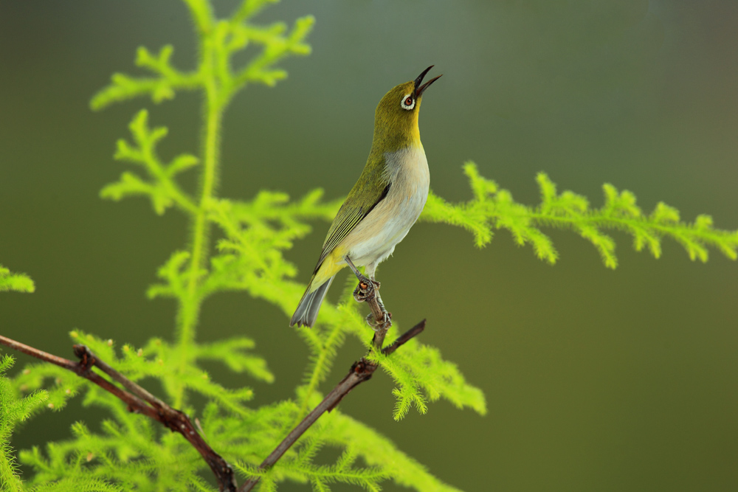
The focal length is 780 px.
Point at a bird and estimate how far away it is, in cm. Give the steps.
Location: (376, 200)
Opposite edges: (311, 326), (431, 65)
Apparent size = sqrt((431 - 311)**2 + (326 - 65)**2) = 287 px
Actual size ~ 10.1 cm
Depth = focal length * actual size / apparent size = 780 * 10.1 / 287 = 27.4 cm
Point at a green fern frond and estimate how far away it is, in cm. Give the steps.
Location: (153, 168)
Opposite edges: (128, 126), (187, 212)
Apparent size = sqrt((187 - 128)**2 + (212 - 126)**2) = 104 px
Actual size ~ 4.7 cm
Depth = focal length * actual size / apparent size = 780 * 4.7 / 104 = 35.2 cm
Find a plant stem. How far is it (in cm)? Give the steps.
Location: (203, 206)
Opposite edges: (182, 404), (209, 32)
Apparent size = sqrt((209 - 182)**2 + (404 - 32)**2) = 373 px
Actual size ~ 15.3 cm
Depth = focal length * actual size / apparent size = 780 * 15.3 / 373 = 32.0 cm
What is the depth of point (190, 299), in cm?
32.9
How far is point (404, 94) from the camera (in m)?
0.268
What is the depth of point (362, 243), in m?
0.273
